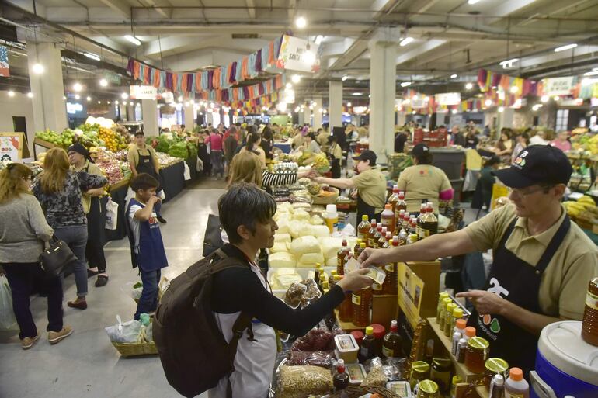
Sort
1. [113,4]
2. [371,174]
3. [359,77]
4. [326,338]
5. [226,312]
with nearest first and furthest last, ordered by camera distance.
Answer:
1. [226,312]
2. [326,338]
3. [371,174]
4. [113,4]
5. [359,77]

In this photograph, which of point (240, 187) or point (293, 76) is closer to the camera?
point (240, 187)

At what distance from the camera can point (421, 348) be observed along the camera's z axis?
6.54ft

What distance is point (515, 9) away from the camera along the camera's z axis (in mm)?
9930

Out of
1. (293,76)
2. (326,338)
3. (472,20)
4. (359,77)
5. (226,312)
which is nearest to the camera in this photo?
(226,312)

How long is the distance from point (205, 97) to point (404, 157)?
44.2 feet

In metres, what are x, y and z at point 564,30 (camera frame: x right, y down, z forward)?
(7.83, -4.97, 11.87)

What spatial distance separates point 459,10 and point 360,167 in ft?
24.2

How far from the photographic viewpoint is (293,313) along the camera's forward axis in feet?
5.42

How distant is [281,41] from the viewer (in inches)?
271

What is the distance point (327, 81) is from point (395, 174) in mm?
17438

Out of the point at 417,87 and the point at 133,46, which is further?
the point at 417,87

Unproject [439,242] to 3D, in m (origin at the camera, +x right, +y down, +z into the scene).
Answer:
(0.80, 0.25, 2.27)

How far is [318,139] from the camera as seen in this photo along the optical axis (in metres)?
15.8

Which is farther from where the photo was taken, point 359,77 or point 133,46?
point 359,77

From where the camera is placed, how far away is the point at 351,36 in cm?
1148

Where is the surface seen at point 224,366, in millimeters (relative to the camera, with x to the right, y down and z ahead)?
(-305, 682, 1635)

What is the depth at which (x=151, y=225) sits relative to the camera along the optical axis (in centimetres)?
418

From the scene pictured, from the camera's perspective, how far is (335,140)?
543 inches

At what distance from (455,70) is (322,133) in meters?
9.11

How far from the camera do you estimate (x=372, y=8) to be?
10344 millimetres

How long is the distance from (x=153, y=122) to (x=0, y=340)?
1389 cm

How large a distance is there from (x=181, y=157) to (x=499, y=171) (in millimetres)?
12115
